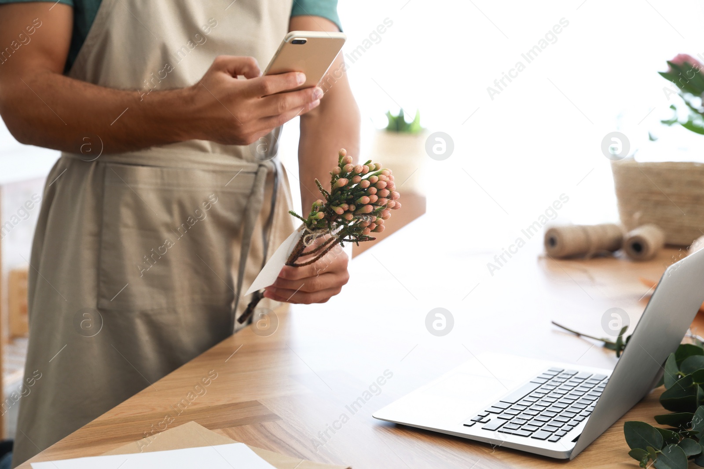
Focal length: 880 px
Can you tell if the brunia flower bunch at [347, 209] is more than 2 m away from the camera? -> no
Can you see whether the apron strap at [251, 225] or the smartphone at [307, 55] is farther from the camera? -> the apron strap
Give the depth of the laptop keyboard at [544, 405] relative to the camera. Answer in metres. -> about 1.11 m
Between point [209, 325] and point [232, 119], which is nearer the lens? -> point [232, 119]
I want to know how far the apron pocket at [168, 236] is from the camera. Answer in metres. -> about 1.46 m
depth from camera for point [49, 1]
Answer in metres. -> about 1.39 m
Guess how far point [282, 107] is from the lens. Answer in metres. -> about 1.29 m
